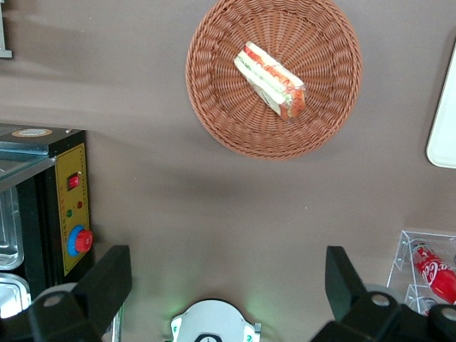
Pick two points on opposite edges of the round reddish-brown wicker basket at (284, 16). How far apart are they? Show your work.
True size ≈ 28.7 cm
Opposite edges: (187, 57), (359, 81)
Size in the image = sqrt((359 - 187)^2 + (81 - 57)^2) = 174 px
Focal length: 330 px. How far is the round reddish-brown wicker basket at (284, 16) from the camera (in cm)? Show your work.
Depth = focal length * true size / size in the image = 330 * 28.7 / 174 = 54.4 cm
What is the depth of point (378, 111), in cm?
61.8
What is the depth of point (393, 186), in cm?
65.6
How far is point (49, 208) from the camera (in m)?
0.545
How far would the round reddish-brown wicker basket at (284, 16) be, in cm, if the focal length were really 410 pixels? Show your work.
Depth = focal length * true size / size in the image = 410 * 28.7 / 174 = 67.6 cm
